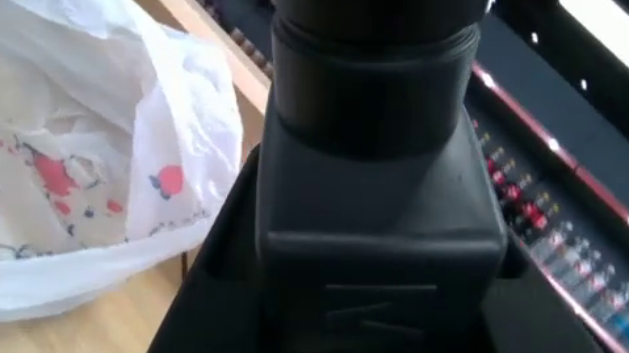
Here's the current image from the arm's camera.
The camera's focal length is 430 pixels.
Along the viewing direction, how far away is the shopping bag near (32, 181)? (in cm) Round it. 34 cm
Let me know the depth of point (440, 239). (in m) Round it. 0.06 m
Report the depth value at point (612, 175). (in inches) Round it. 87 in
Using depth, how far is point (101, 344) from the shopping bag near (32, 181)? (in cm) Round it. 14 cm
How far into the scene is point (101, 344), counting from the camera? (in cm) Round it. 29 cm
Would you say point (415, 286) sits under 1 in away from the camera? no
